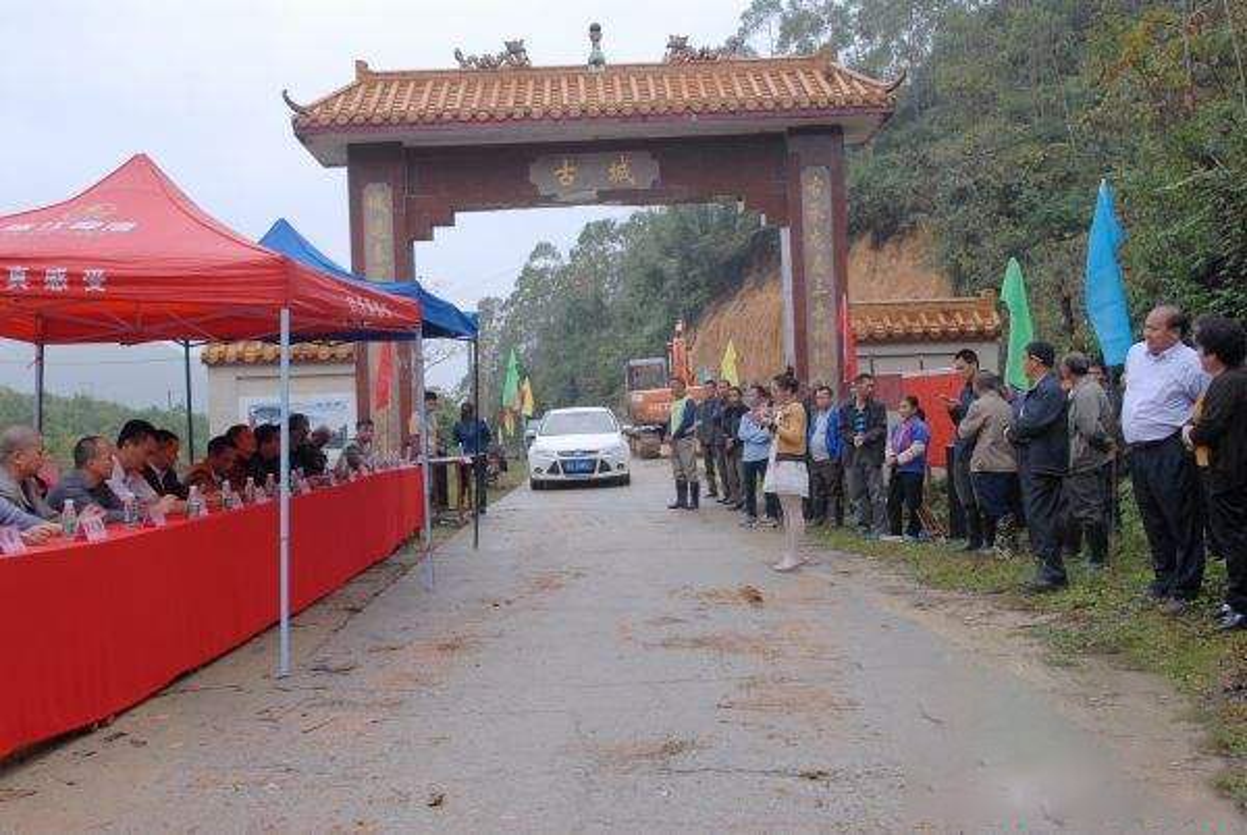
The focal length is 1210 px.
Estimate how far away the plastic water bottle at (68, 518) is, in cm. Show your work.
Edges: (67, 499), (71, 538)
True span ~ 18.7 cm
Apparent span = sqrt((71 - 67)**2 + (538 - 499)**2) = 39 px
Distance from the camera = focal length * true span / apparent span = 1210 * 18.7 / 39 = 580.2 cm
